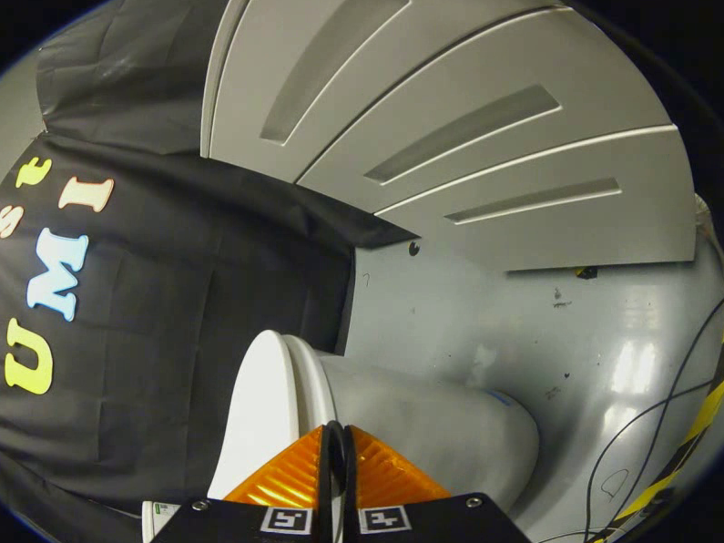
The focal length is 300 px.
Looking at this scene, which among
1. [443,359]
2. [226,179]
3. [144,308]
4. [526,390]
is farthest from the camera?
[226,179]

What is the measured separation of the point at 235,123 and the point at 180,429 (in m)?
1.025

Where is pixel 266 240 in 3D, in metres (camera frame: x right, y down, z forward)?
(-0.346, -0.134, 1.049)

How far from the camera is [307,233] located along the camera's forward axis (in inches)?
43.96

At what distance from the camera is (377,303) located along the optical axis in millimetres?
872

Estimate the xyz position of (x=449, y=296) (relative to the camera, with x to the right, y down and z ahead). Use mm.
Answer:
(190, 59, 627)

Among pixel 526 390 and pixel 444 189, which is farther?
pixel 526 390

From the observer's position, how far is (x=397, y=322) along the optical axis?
2.506ft

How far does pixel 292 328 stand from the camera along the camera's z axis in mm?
991

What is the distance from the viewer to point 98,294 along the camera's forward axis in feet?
2.495

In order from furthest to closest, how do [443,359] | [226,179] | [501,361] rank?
[226,179]
[443,359]
[501,361]

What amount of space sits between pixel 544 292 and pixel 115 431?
4.289 ft

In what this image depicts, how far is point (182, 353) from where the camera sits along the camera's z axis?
825 millimetres

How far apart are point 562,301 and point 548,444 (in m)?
0.260

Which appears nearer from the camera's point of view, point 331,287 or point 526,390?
point 526,390

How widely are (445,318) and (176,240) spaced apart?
929 millimetres

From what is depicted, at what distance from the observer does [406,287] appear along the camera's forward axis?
0.771 m

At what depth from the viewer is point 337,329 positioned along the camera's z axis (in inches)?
41.44

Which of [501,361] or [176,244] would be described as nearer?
[501,361]

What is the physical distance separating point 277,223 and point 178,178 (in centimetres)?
44.7

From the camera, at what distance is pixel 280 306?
100.1 cm

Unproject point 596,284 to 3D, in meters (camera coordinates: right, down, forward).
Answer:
(0.351, 0.009, 0.347)

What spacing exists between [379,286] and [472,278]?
13.99 inches
